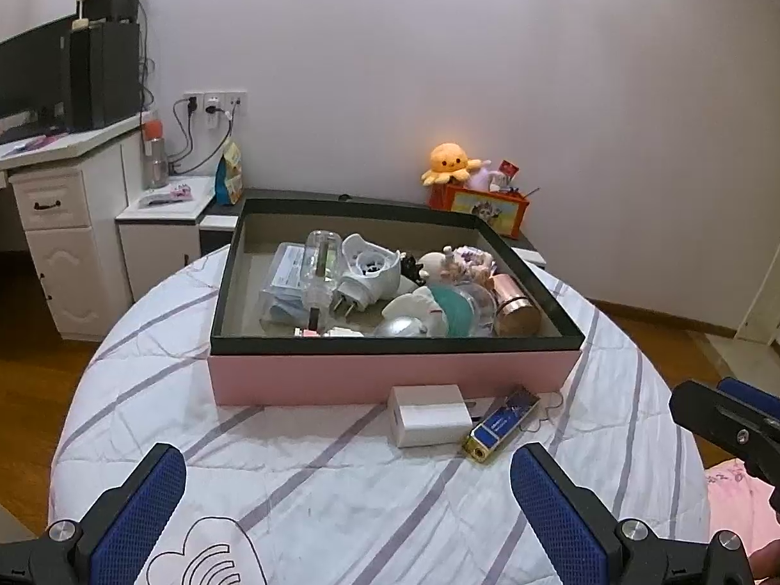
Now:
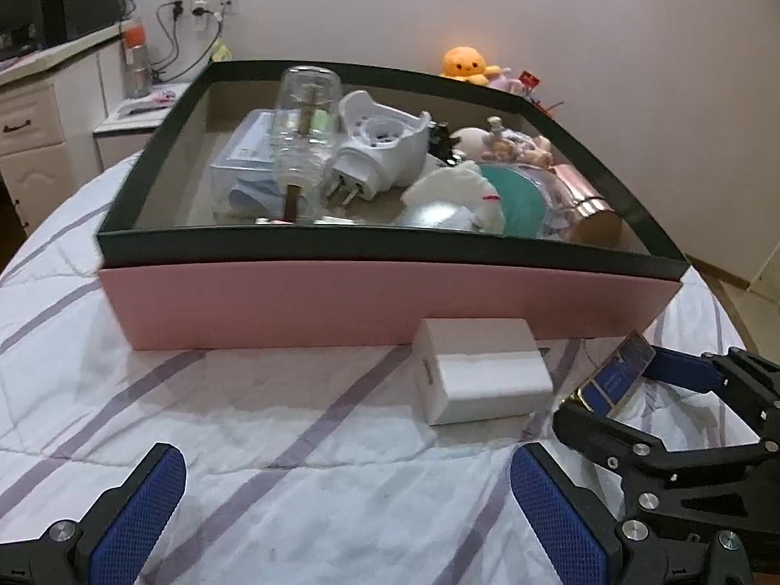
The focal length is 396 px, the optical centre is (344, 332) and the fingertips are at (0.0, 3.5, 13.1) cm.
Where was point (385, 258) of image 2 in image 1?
[370, 353]
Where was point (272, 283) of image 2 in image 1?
[307, 367]
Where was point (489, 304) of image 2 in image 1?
[434, 377]
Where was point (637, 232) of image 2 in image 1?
[552, 319]
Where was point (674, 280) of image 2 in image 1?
[578, 350]
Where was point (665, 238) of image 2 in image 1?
[571, 322]
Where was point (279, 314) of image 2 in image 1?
[309, 384]
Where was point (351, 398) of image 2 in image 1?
[352, 432]
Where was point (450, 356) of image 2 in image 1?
[407, 406]
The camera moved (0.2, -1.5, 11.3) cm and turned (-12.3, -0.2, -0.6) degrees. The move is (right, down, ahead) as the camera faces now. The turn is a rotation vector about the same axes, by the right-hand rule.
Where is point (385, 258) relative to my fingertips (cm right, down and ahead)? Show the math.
Same point in image 1: (370, 353)
Lens distortion: too large to triangulate
Depth by eye ≈ 12.8 cm
Right of the camera = (x − centre x) × depth ÷ focal length = (385 − 344) × 12.8 ÷ 396 = 1.3 cm
Down from the camera = (y − centre y) × depth ÷ focal length = (258 − 332) × 12.8 ÷ 396 = -2.4 cm
From the fingertips = (right, down, depth) − fingertips = (1.3, -2.4, 12.8) − (0.0, 3.5, 13.1) = (1.3, -5.9, -0.3) cm
Between the fingers? no
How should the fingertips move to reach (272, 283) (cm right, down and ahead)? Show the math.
Same point in image 1: (307, 367)
Lens distortion: small
With the camera's turn undone = (307, 367) rotated by (12.3, 0.2, 0.6) degrees = (308, 281)
Shift in x = 308 − 272 = 36 px
Pixels from centre = 308 − 344 = -36 px
Depth = (focal length × move right − pixels from centre × move ahead) ÷ shift = (396 × 0.2 − (-36) × 11.3) ÷ 36 = (79.2 − (-406.8)) ÷ 36 = 486 ÷ 36 = 13.5 cm
Right of the camera = (x − centre x) × depth ÷ focal length = (272 − 344) × 13.5 ÷ 396 = -2.5 cm
Down from the camera = (y − centre y) × depth ÷ focal length = (283 − 332) × 13.5 ÷ 396 = -1.7 cm
From the fingertips = (right, down, depth) − fingertips = (-2.5, -1.7, 13.5) − (0.0, 3.5, 13.1) = (-2.5, -5.2, 0.4) cm
Between the fingers? no
